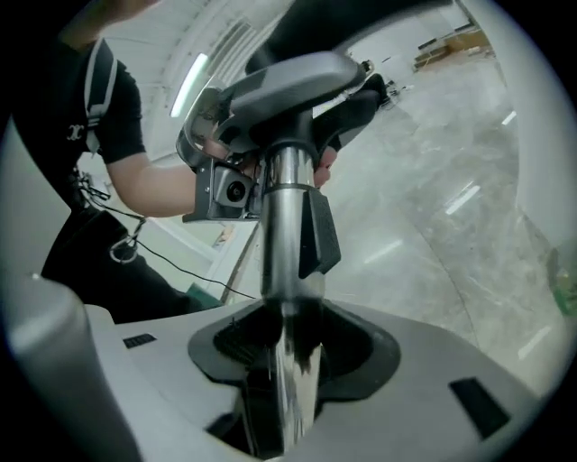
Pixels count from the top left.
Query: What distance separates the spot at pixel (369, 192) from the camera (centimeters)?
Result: 67.7 centimeters.
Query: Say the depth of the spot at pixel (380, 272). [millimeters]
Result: 395 millimeters.
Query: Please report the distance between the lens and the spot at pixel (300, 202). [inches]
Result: 3.7 inches.
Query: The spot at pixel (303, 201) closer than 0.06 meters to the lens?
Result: No.
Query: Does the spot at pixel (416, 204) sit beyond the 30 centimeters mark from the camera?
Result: Yes.
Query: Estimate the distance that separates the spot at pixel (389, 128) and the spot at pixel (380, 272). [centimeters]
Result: 128.6 centimeters.
